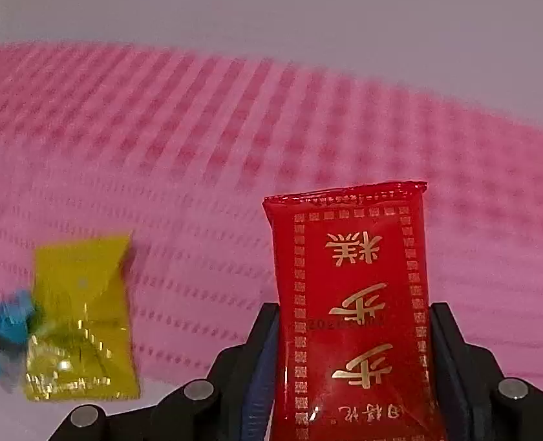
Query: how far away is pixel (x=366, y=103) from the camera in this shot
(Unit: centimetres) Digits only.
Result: 33.8
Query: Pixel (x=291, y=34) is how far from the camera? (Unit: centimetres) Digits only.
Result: 35.5
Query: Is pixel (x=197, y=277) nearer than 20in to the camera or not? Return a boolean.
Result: True
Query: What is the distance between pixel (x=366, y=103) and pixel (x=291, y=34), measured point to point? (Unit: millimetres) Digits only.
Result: 102
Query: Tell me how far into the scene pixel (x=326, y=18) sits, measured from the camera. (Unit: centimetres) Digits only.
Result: 33.3
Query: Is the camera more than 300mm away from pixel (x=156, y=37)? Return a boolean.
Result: True
